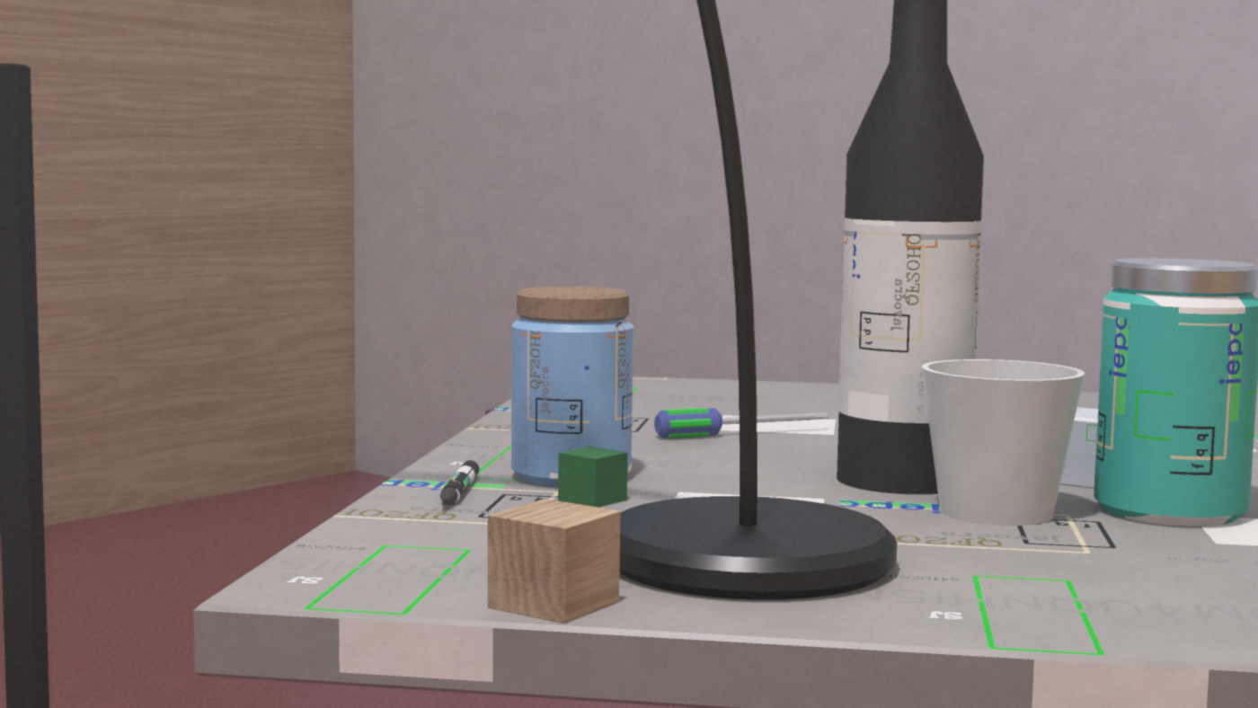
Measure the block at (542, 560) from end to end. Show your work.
Real size ≈ 5.4 cm
Endpoints: (488, 560), (619, 562)
Size in the image = sqrt((619 - 488)^2 + (562 - 560)^2) = 131 px
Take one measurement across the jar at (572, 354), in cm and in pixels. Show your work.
Real size ≈ 8.9 cm
Endpoints: (572, 287), (572, 449)
Size in the image = 449 - 287 = 162 px
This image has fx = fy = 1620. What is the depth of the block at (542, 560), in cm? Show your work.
Distance from the camera = focal length * real size / size in the image = 1620 * 5.4 / 131 = 66.8 cm
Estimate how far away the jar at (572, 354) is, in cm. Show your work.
Distance from the camera = focal length * real size / size in the image = 1620 * 8.9 / 162 = 89.0 cm
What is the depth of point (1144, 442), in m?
0.82
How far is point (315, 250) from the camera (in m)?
4.44
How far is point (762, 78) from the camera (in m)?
3.61
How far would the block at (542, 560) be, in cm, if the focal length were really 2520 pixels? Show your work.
Distance from the camera = focal length * real size / size in the image = 2520 * 5.4 / 131 = 103.9 cm
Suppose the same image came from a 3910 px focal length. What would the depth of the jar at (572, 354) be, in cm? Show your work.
Distance from the camera = focal length * real size / size in the image = 3910 * 8.9 / 162 = 214.8 cm
